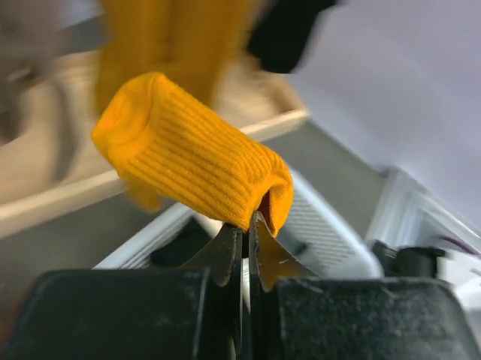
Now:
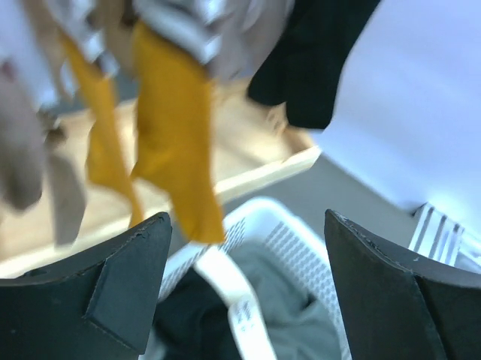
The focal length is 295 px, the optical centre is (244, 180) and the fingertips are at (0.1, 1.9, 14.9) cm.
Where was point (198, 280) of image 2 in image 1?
[199, 229]
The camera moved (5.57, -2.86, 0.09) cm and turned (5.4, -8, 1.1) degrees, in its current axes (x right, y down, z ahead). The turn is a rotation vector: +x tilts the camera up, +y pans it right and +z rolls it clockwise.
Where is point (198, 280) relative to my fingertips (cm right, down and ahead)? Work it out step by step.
In image 1: (199, 229)
Lens distortion: small
Without the rotation = (199, 229) rotated by (-5.4, 8, -1.1) degrees = (241, 258)
Parallax in x = 241 - 198 = 43 px
Pixels from centre = 241 - 244 = -3 px
Depth = (focal length · move right - pixels from centre · move ahead) / parallax = (295 · 5.57 - (-3) · 0.09) / 43 = (1643.15 - (-0.27)) / 43 = 1643.42 / 43 = 38.2 cm
Right of the camera = (x - centre x) · depth / focal length = (198 - 244) · 38.2 / 295 = -6.0 cm
Down from the camera = (y - centre y) · depth / focal length = (280 - 180) · 38.2 / 295 = 12.9 cm
Offset = (right, down, depth) - fingertips = (-6.0, 12.9, 38.2) - (0.1, 1.9, 14.9) = (-6.1, 11.0, 23.3) cm
Between the fingers? no
